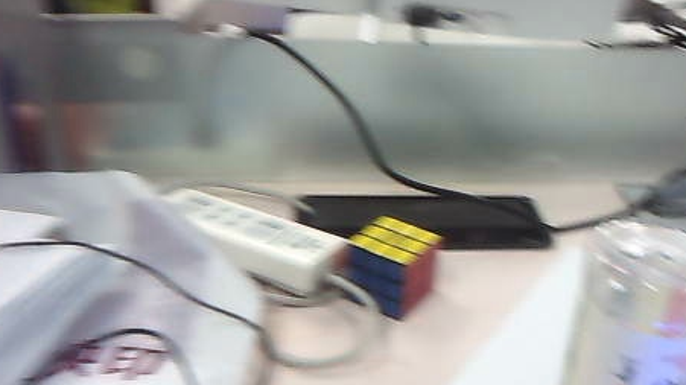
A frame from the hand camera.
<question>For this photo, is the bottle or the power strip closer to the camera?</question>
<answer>Of the bottle and the power strip, the camera is closer to the bottle.</answer>
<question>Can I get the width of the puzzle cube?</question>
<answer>The real width of the puzzle cube is roughly 7.8 cm.</answer>
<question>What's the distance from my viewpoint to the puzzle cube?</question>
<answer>The estimated depth of the puzzle cube from the camera is 54.8 cm.</answer>
